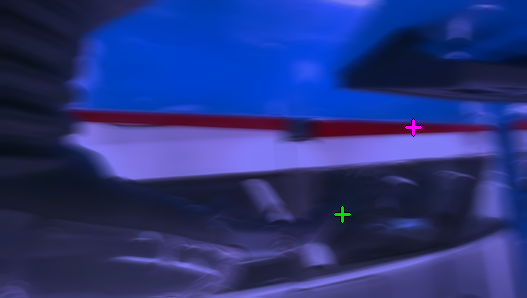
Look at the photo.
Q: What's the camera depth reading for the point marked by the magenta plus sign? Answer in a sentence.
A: That's 74.4 cm.
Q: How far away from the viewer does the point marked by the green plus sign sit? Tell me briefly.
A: Around 100.6 cm.
